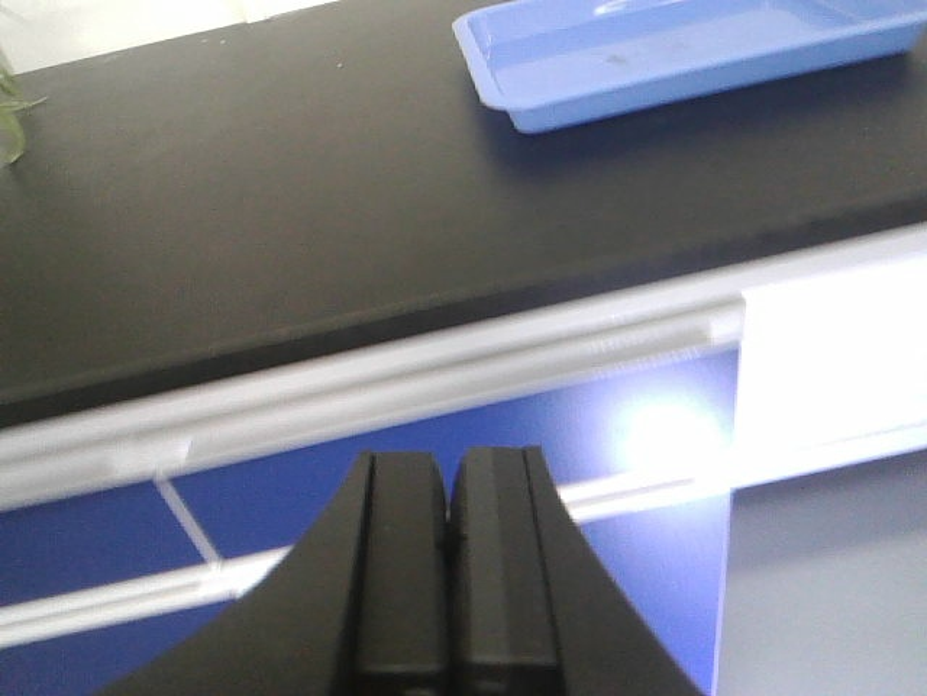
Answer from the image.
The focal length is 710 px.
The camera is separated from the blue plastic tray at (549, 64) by 0.609 metres.
